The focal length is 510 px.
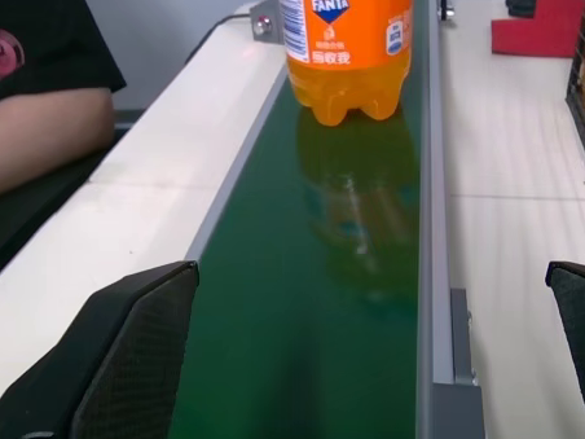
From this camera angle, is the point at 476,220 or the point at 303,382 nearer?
the point at 303,382

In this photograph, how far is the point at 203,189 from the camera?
0.363 meters

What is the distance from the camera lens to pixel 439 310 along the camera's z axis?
0.149m

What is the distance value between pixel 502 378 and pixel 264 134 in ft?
0.541

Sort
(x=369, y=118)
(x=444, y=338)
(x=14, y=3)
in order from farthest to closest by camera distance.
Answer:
(x=14, y=3)
(x=369, y=118)
(x=444, y=338)

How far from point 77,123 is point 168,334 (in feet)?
1.631

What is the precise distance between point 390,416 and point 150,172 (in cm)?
30.4

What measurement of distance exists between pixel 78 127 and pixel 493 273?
0.435 meters

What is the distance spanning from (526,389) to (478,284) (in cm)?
6.3

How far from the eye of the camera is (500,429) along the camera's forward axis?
0.622 feet

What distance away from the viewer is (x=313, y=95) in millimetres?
262

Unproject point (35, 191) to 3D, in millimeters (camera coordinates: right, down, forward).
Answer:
(-243, -27, 501)

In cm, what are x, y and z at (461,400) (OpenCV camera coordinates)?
(4.3, 4.7, 12.7)

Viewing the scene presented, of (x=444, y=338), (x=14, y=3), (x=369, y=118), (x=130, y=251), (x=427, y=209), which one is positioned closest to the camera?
(x=444, y=338)

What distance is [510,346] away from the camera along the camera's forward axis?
220 mm

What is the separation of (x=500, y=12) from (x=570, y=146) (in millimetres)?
253

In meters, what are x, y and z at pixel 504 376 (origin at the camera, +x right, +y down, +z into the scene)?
(0.089, 0.066, 0.208)

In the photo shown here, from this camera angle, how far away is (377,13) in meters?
0.235

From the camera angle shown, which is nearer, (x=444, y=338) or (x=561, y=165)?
(x=444, y=338)

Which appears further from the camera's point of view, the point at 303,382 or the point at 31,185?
the point at 31,185

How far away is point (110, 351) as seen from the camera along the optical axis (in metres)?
0.065

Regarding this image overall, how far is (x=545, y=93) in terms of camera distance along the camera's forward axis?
1.298ft

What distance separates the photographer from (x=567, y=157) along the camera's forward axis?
33.0cm
